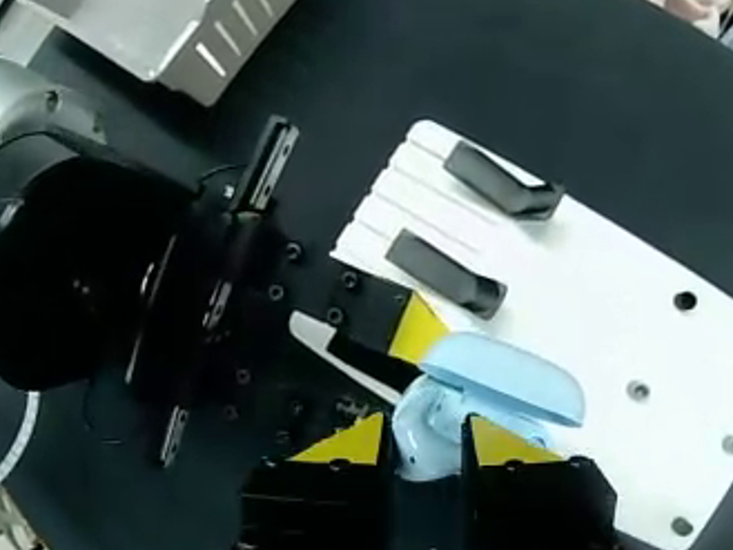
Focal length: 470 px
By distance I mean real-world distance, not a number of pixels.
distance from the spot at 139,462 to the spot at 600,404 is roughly 33 cm
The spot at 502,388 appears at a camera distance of 11 cm.
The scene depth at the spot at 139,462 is 32 cm.
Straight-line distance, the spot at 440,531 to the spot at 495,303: 15 cm.
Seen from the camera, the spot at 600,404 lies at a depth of 24 cm.
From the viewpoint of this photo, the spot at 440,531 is 26 cm away.
